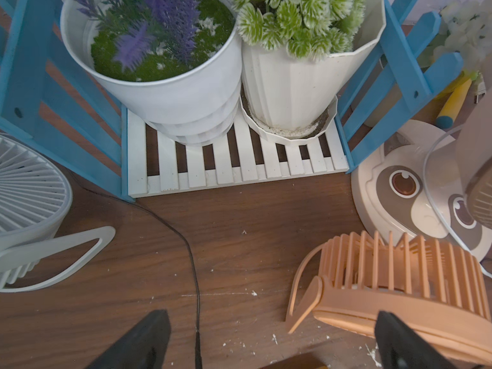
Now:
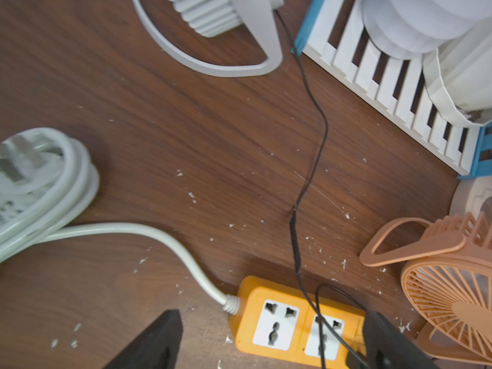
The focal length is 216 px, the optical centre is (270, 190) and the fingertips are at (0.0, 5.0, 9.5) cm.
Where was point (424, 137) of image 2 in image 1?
[284, 174]
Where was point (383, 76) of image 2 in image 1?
[215, 159]
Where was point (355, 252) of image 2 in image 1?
[281, 319]
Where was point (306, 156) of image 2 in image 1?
[186, 273]
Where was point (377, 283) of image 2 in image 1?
[320, 330]
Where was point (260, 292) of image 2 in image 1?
out of view
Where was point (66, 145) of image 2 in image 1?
out of view
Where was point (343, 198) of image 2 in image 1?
[241, 281]
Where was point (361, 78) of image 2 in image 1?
[194, 179]
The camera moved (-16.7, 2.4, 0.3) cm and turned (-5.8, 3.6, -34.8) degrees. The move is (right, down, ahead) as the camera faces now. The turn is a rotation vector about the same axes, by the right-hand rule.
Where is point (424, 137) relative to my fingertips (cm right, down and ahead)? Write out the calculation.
Same point in image 1: (284, 174)
Lens distortion: small
Corrected for the turn = (284, 174) rotated by (5.8, -3.6, 34.8) degrees = (284, 160)
Parallax in x = 284 − 424 = -140 px
Pixels from centre = 284 − 270 = 14 px
Depth = (focal length × move right − pixels from centre × move ahead) / parallax = (216 × (-16.7) − 14 × 0.3) / (-140) = (-3607.2 − 4.2) / (-140) = -3611.4 / (-140) = 25.8 cm
Right of the camera ≈ 18.6 cm
Down from the camera ≈ -6.0 cm
Offset = (right, down, depth) − fingertips = (18.6, -6.0, 25.8) − (0.0, 5.0, 9.5) = (18.6, -11.0, 16.3) cm
Between the fingers? no
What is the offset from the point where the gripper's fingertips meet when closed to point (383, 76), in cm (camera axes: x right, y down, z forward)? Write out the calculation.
Same point in image 1: (215, 159)
Lens distortion: small
Corrected for the turn = (215, 159) rotated by (5.8, -3.6, 34.8) degrees = (235, 106)
Parallax in x = 235 − 383 = -148 px
Pixels from centre = 235 − 270 = -35 px
Depth = (focal length × move right − pixels from centre × move ahead) / parallax = (216 × (-16.7) − (-35) × 0.3) / (-148) = (-3607.2 − (-10.5)) / (-148) = -3596.7 / (-148) = 24.3 cm
Right of the camera ≈ 12.8 cm
Down from the camera ≈ -12.1 cm
Offset = (right, down, depth) − fingertips = (12.8, -12.1, 24.3) − (0.0, 5.0, 9.5) = (12.8, -17.1, 14.8) cm
Between the fingers? no
